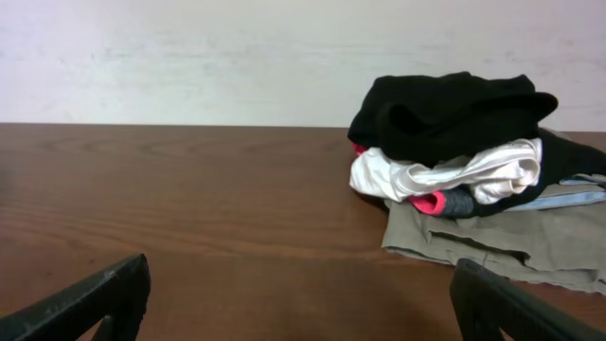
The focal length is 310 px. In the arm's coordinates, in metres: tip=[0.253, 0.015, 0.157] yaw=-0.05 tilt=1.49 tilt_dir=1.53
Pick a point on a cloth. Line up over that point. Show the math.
Cloth: pixel (502, 170)
Where the gripper would land: below the picture
Gap right in the picture ≈ 0.184 m
Gap up in the picture ≈ 0.186 m
Picture right, in the arm's axes = (cos(yaw), sin(yaw)) = (cos(-0.05), sin(-0.05)) = (0.999, -0.050)
Picture up, in the arm's axes = (-sin(yaw), cos(yaw)) = (0.050, 0.999)
Move = gap right × picture right + gap up × picture up = 0.184 × (0.999, -0.050) + 0.186 × (0.050, 0.999) = (0.193, 0.177) m
Goal = tip + move = (0.253, 0.015) + (0.193, 0.177) = (0.446, 0.192) m
Distance to move = √(0.193² + 0.177²) = 0.262 m
Already lined up (within 0.02 m)? 0.262 ≥ 0.02, so no
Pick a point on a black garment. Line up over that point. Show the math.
Black garment: pixel (434, 118)
Where the gripper would land: below the picture
Gap right in the picture ≈ 0.130 m
Gap up in the picture ≈ 0.230 m
Picture right, in the arm's axes = (cos(yaw), sin(yaw)) = (cos(-0.05), sin(-0.05)) = (0.999, -0.050)
Picture up, in the arm's axes = (-sin(yaw), cos(yaw)) = (0.050, 0.999)
Move = gap right × picture right + gap up × picture up = 0.130 × (0.999, -0.050) + 0.230 × (0.050, 0.999) = (0.141, 0.223) m
Goal = tip + move = (0.253, 0.015) + (0.141, 0.223) = (0.394, 0.238) m
Distance to move = √(0.141² + 0.223²) = 0.264 m
Already lined up (within 0.02 m)? 0.264 ≥ 0.02, so no
